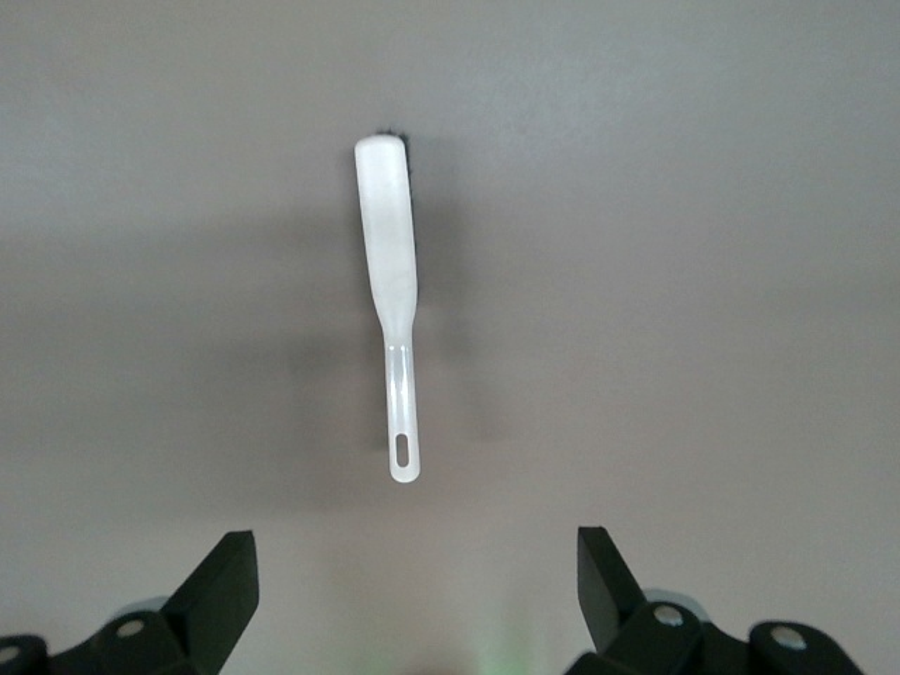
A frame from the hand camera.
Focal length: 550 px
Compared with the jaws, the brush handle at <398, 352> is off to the left.
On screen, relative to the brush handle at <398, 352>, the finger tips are lower.
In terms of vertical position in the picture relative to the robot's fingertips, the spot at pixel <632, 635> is further down.
